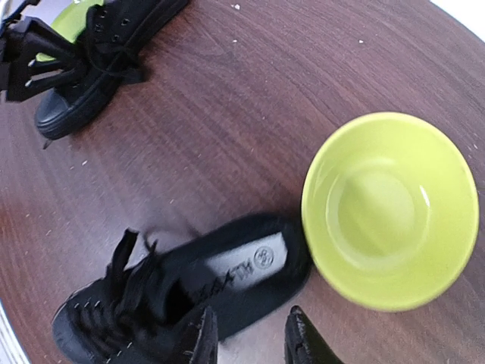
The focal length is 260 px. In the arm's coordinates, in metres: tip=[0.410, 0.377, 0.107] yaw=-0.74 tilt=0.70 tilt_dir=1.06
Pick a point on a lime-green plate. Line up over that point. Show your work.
Lime-green plate: at (389, 204)
Where the gripper would land: (266, 295)
Gap right in the picture ~ 0.085 m
Gap up in the picture ~ 0.053 m
Picture right, in the arm's axes = (cos(yaw), sin(yaw)) = (cos(-0.74), sin(-0.74)) = (0.738, -0.674)
Picture up, in the arm's axes = (-sin(yaw), cos(yaw)) = (0.674, 0.738)
Move = gap right * picture right + gap up * picture up = 0.085 * (0.738, -0.674) + 0.053 * (0.674, 0.738) = (0.098, -0.018) m
New position = tip + move = (0.410, 0.377) + (0.098, -0.018) = (0.508, 0.359) m
Distance to move = sqrt(0.098**2 + (-0.018)**2) = 0.100 m
Lined up to begin with (within 0.02 m)? 0.100 >= 0.02, so no
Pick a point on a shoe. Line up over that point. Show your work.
Shoe: at (243, 269)
Where the gripper would land: (266, 295)
Gap right in the picture ~ -0.013 m
Gap up in the picture ~ 0.017 m
Picture right, in the arm's axes = (cos(yaw), sin(yaw)) = (cos(-0.74), sin(-0.74)) = (0.738, -0.674)
Picture up, in the arm's axes = (-sin(yaw), cos(yaw)) = (0.674, 0.738)
Move = gap right * picture right + gap up * picture up = -0.013 * (0.738, -0.674) + 0.017 * (0.674, 0.738) = (0.002, 0.021) m
New position = tip + move = (0.410, 0.377) + (0.002, 0.021) = (0.412, 0.398) m
Distance to move = sqrt(0.002**2 + 0.021**2) = 0.021 m
Lined up to begin with (within 0.02 m)? 0.021 >= 0.02, so no
